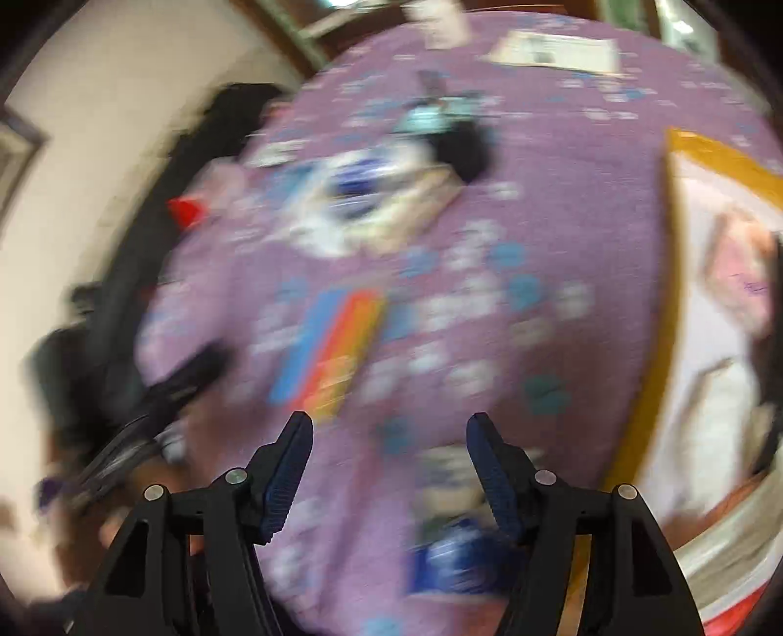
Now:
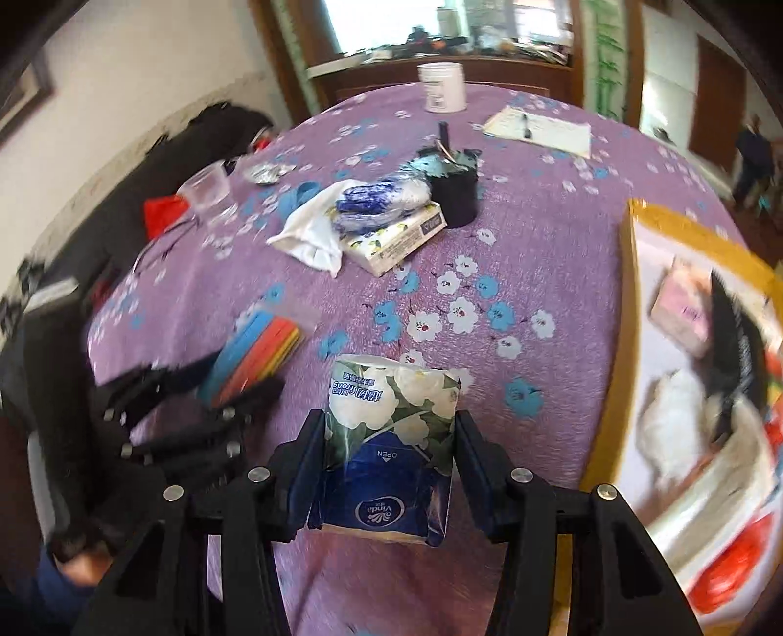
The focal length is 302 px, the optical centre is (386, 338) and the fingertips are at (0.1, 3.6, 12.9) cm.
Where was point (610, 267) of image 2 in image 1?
[654, 218]
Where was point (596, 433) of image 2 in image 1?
[624, 433]
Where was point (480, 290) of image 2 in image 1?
[499, 262]
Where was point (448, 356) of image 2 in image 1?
[463, 347]
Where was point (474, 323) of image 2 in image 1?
[493, 304]
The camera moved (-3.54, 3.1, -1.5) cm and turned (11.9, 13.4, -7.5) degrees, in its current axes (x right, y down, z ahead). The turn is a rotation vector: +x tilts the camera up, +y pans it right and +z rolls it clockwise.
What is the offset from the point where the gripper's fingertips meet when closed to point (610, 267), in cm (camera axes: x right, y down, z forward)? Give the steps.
Same point in image 1: (654, 218)
Lens distortion: too large to triangulate
Depth by eye ≈ 19.3 cm
Right of the camera ≈ 18.6 cm
Down from the camera ≈ -5.8 cm
From the fingertips = (right, down, depth) - fingertips = (18.6, -5.8, 19.3) - (0.1, 3.6, 12.9) = (18.5, -9.4, 6.4) cm
Is that point where the fingertips would close? no
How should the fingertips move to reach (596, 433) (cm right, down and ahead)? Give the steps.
Same point in image 1: (624, 433)
Lens distortion: too large to triangulate
Depth by eye ≈ 13.0 cm
Right of the camera ≈ 11.6 cm
Down from the camera ≈ 5.2 cm
From the fingertips = (right, down, depth) - fingertips = (11.6, 5.2, 13.0) - (0.1, 3.6, 12.9) = (11.5, 1.6, 0.1) cm
Is that point where the fingertips would close? no
